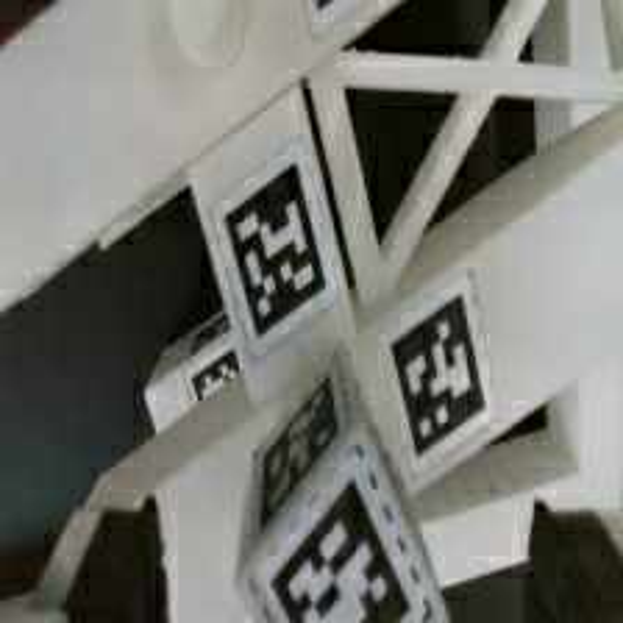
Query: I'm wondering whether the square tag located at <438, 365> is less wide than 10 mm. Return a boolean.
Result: false
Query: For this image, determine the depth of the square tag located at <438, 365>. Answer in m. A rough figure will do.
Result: roughly 0.12 m
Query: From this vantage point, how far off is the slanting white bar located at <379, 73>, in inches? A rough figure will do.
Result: roughly 4 in
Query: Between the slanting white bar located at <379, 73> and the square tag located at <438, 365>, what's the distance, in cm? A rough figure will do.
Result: roughly 5 cm
